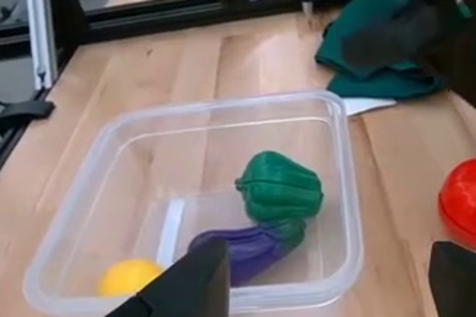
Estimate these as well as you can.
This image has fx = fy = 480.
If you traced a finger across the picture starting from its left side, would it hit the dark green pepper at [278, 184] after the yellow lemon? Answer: Yes
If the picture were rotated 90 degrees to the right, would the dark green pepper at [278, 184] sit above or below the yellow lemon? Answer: Below
